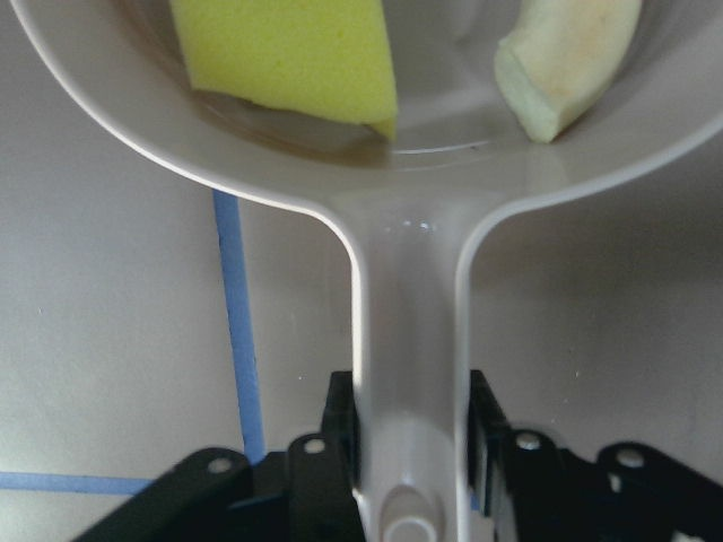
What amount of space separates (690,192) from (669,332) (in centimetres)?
5.5

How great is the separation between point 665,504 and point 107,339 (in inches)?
8.54

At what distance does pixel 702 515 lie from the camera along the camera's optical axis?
3.39 inches

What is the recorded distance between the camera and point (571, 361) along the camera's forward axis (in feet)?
0.70

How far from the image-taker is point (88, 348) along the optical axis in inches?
9.16

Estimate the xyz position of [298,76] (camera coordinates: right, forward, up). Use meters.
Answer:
(-0.023, 0.169, 0.062)

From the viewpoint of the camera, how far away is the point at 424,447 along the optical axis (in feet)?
0.45

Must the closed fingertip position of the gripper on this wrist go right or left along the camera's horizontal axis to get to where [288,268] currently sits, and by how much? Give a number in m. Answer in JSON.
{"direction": "left", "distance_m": 0.044}

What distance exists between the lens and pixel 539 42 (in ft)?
0.55

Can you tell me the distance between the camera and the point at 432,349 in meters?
0.14

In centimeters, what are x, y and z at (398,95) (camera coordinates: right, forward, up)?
(1.0, 18.6, 6.1)

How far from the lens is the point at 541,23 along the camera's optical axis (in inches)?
6.52

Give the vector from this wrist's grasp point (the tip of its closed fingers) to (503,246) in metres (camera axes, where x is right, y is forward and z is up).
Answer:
(0.040, 0.044, 0.047)

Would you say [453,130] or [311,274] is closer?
[453,130]

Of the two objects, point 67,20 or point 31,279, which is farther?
point 31,279

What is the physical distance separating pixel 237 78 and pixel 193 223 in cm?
6.7

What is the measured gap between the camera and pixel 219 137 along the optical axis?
6.83 inches

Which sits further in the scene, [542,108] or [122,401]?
[122,401]

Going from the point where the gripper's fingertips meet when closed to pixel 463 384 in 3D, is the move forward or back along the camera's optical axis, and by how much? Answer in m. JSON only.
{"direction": "back", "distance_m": 0.019}

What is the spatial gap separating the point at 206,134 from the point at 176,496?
0.378ft

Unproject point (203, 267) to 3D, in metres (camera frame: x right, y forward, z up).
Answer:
(-0.068, 0.217, 0.001)

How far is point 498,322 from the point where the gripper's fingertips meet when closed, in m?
0.07

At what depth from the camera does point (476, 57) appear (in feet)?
0.59

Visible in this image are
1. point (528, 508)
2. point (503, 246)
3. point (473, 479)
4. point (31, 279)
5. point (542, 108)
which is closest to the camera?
point (528, 508)

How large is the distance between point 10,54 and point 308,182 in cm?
13.6

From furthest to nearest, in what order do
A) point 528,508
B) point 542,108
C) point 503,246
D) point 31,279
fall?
1. point 31,279
2. point 503,246
3. point 542,108
4. point 528,508

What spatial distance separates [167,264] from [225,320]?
3.3 centimetres
